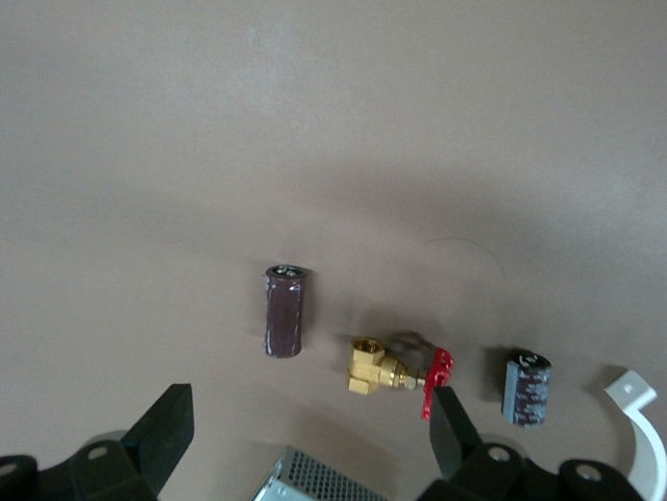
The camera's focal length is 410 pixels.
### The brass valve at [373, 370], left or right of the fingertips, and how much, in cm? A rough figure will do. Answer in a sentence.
Relative to the jaws, the side-to-side position of the brass valve at [373, 370] is 4 cm right.

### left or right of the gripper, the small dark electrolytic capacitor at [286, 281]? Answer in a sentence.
The side of the gripper that the small dark electrolytic capacitor at [286, 281] is on is the left.

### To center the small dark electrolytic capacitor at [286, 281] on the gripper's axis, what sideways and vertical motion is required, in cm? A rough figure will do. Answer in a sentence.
The in-plane displacement from the gripper axis to the small dark electrolytic capacitor at [286, 281] amounts to 2 cm left and 3 cm up.

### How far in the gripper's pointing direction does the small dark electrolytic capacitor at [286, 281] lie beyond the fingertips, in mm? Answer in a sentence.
Along the tool axis, the small dark electrolytic capacitor at [286, 281] sits beyond the tool tip by 115 mm.

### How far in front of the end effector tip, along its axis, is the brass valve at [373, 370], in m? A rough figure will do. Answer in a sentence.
Counting only the direction the gripper points, the brass valve at [373, 370] is ahead of the jaw tips by 0.12 m.

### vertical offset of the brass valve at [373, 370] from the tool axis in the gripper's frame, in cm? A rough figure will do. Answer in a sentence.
In the gripper's frame, the vertical correction needed to align with the brass valve at [373, 370] is 3 cm down.

